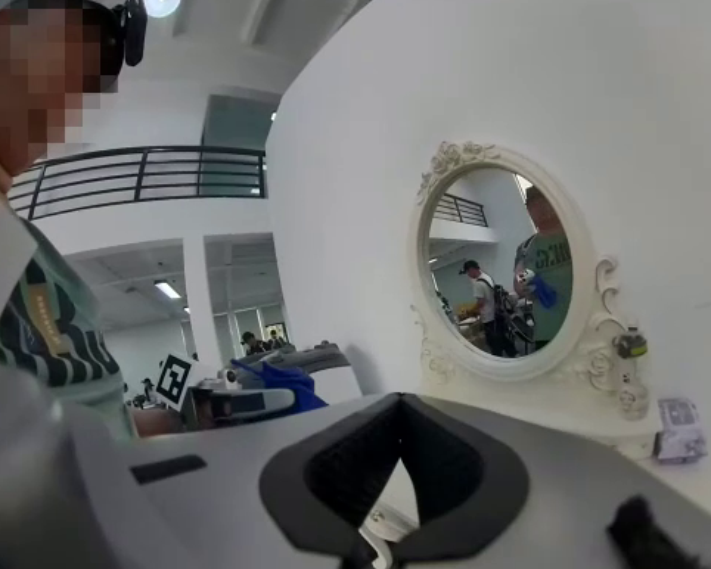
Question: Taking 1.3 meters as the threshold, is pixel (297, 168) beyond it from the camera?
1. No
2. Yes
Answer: 2

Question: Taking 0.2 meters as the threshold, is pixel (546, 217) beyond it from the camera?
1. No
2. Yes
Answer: 2

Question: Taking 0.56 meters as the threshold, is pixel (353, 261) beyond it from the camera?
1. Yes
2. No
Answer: 1

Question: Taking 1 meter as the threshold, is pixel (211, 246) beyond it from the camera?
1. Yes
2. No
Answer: 1

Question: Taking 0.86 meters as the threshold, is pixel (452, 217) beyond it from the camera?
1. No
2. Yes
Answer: 1

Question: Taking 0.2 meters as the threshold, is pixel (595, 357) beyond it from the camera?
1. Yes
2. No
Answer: 1

